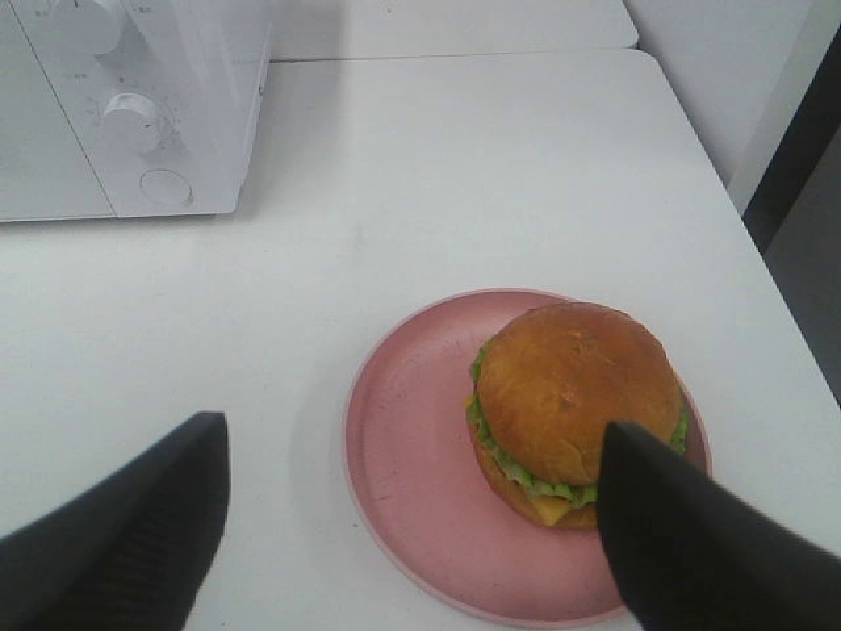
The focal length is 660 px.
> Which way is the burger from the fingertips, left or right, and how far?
Right: 7.2 centimeters
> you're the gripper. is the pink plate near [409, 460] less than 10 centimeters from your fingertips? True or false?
False
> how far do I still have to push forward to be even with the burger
About 17.2 centimeters
